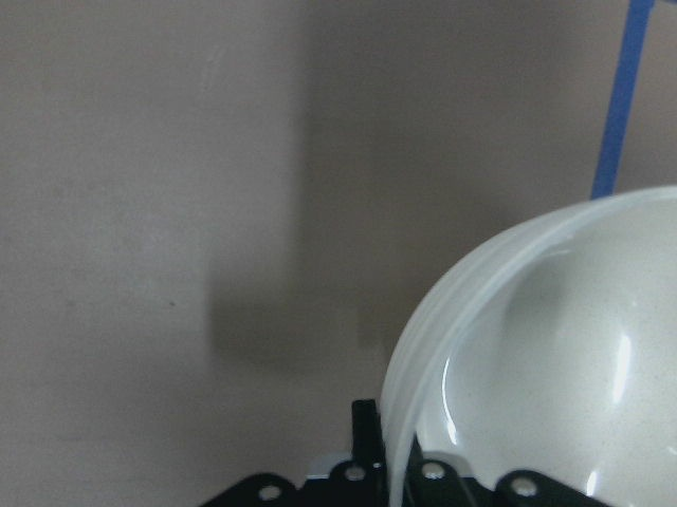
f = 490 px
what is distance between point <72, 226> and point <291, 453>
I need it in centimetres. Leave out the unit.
11.8
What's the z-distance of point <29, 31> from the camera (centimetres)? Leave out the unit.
15.1
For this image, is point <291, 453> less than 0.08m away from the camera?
no
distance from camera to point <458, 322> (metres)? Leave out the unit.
0.120
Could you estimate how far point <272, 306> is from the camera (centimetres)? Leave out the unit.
18.4
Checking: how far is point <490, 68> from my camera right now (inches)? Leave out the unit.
7.2
